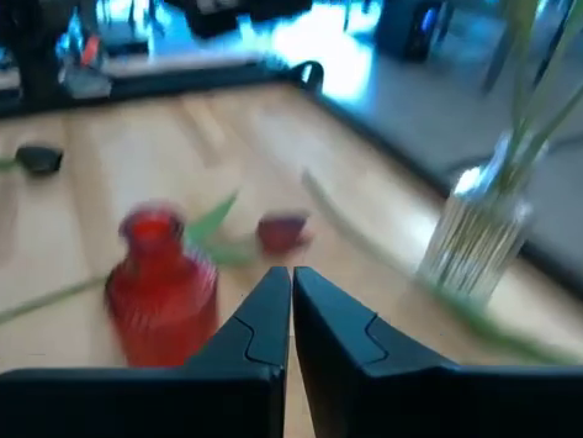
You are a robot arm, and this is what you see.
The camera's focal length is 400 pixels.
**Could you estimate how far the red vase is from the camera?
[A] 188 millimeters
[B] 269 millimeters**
[A]

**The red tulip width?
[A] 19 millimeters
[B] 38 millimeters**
[B]

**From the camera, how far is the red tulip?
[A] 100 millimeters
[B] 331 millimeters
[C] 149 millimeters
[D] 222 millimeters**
[B]

